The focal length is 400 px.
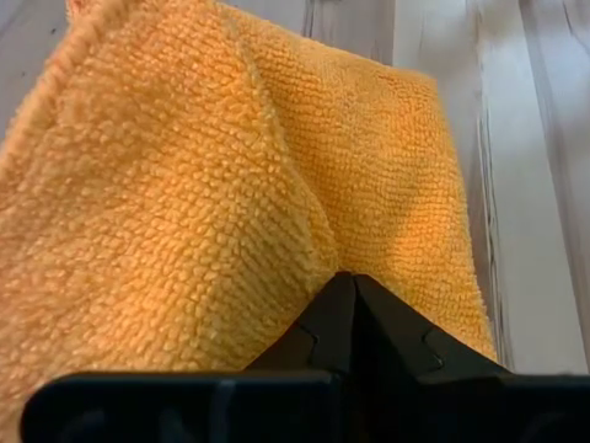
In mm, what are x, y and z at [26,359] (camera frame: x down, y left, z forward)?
(27, 53, 81)

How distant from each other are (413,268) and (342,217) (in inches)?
1.02

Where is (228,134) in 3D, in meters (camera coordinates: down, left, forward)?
(-0.020, 0.015, 0.093)

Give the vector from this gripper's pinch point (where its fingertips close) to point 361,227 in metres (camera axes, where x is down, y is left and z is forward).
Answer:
(-0.019, -0.001, 0.004)

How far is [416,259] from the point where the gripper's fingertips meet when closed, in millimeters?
21

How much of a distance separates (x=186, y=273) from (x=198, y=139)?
0.030m

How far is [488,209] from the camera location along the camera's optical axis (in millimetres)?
156

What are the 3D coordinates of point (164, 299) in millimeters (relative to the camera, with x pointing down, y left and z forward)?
(17, 27, 86)

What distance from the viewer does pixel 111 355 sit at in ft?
0.275

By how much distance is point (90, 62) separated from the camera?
0.089 m

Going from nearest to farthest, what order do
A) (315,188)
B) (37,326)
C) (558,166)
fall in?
(37,326) → (315,188) → (558,166)

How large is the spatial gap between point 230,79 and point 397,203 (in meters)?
0.060

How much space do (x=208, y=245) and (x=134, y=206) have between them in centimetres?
1.8

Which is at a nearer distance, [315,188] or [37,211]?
[37,211]

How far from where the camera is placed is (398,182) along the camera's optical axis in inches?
4.84

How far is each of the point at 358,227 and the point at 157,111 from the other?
5.9 cm

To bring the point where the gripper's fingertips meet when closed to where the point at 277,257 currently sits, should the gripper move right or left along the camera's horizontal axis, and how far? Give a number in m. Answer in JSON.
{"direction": "left", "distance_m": 0.022}

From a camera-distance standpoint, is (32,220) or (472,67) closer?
(32,220)

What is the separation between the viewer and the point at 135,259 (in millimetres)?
88

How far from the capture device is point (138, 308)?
0.281 feet

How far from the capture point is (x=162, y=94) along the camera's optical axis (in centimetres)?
9.2

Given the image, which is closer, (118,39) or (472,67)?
(118,39)

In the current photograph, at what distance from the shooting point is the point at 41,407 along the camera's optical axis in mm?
35

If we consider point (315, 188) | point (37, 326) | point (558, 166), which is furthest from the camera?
point (558, 166)

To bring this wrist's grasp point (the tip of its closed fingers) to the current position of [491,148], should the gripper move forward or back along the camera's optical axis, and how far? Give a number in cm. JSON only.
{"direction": "forward", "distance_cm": 6.4}

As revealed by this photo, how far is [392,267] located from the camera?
0.113 metres
